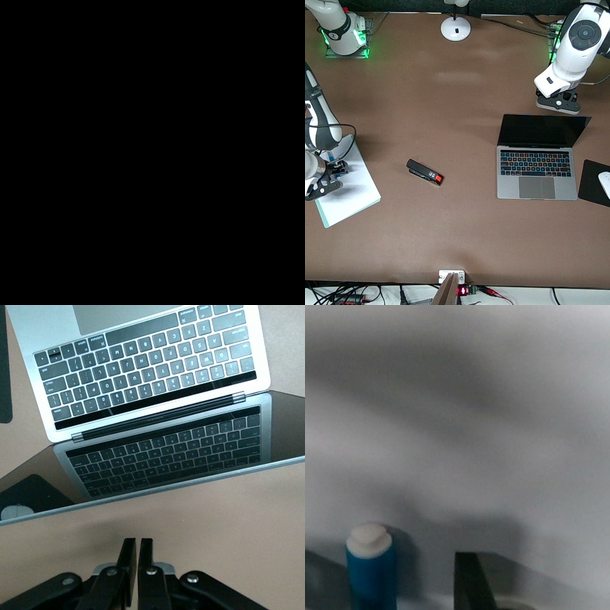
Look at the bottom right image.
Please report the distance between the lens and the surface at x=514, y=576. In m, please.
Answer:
0.170 metres
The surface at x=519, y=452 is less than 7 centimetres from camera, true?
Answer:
no
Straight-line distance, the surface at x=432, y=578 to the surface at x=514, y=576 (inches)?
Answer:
1.1 inches
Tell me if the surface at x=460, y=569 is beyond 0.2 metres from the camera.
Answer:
no
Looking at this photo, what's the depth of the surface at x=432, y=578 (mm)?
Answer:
169 millimetres
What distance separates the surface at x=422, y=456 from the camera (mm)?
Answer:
152 millimetres
